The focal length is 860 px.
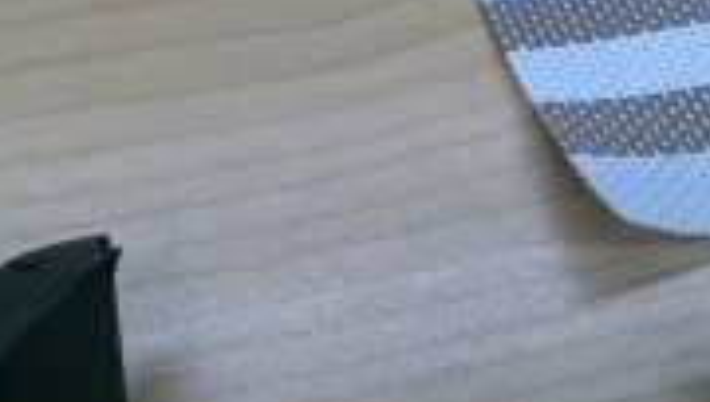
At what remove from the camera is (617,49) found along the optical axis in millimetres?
130

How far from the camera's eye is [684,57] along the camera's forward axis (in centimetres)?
12.9

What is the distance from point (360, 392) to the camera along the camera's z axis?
10.4 centimetres

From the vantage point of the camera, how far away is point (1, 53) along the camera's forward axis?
132mm

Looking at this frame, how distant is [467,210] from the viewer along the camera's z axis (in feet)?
0.38

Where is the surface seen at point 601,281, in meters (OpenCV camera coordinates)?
(0.032, 0.011, 0.111)

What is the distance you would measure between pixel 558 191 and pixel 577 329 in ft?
0.07

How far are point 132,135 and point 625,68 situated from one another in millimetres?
73

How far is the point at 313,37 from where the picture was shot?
0.435 ft

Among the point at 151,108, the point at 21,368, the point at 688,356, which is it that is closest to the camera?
the point at 21,368

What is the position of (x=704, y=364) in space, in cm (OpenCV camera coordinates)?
(4.3, 2.0, 10.5)

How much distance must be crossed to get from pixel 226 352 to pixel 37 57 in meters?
0.06

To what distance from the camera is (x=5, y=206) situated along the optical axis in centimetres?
11.8

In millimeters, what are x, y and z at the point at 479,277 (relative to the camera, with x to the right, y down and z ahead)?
(16, 10, 111)

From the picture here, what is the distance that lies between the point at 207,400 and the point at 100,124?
0.149 feet

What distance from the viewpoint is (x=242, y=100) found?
127mm

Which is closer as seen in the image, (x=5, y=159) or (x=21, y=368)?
(x=21, y=368)

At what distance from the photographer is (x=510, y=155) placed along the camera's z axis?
0.12 meters

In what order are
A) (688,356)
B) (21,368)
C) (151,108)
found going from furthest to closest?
(151,108) > (688,356) > (21,368)

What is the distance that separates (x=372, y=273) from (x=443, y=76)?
1.34 inches

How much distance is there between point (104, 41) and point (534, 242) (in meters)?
0.07

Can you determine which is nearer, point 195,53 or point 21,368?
point 21,368
